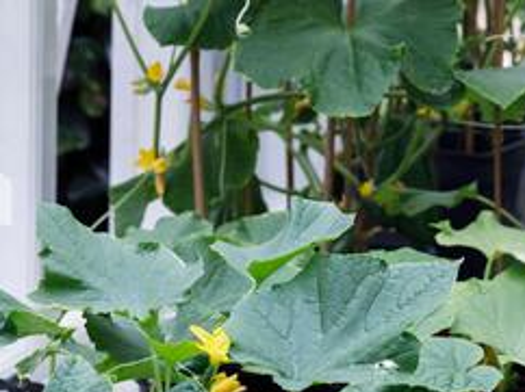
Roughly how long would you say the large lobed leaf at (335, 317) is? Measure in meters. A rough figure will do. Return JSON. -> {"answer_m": 0.2}
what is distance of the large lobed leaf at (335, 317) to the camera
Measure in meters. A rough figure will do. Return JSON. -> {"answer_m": 2.6}
